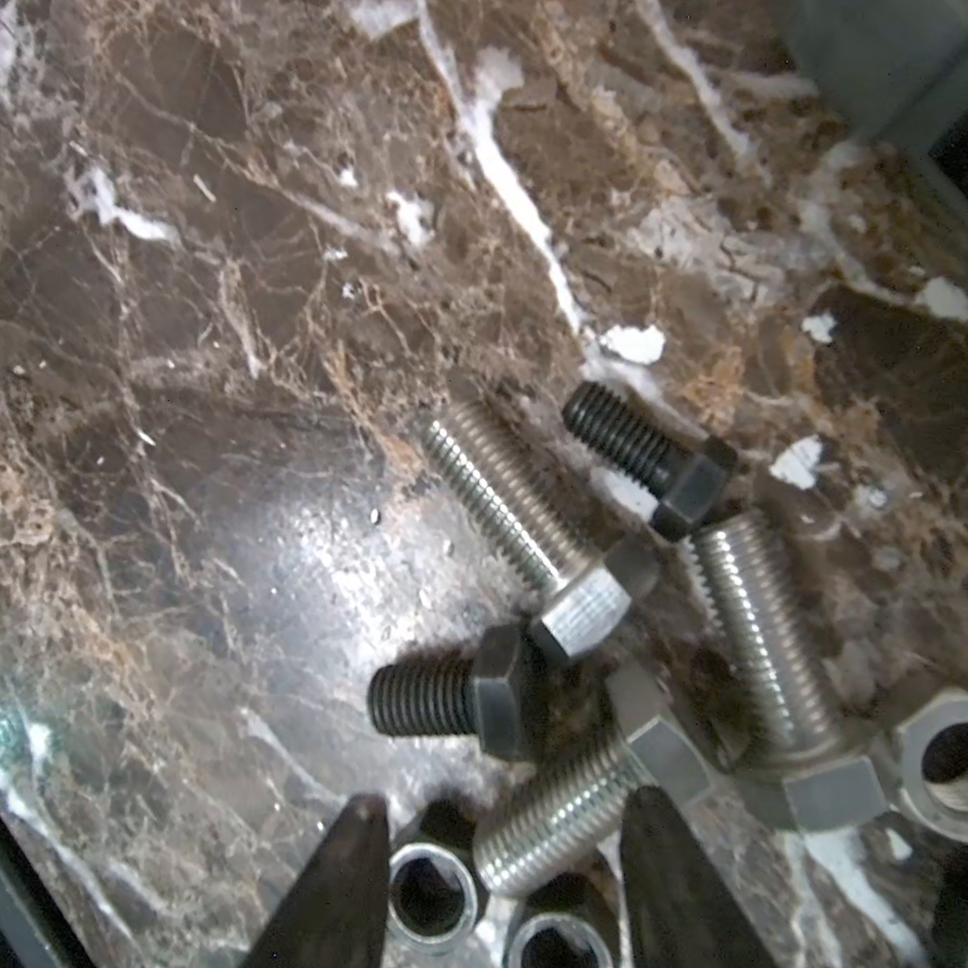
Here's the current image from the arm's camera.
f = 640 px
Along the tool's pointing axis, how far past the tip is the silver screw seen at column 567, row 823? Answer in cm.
1.5 cm
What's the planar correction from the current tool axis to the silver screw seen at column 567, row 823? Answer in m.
0.012 m right / 0.021 m down
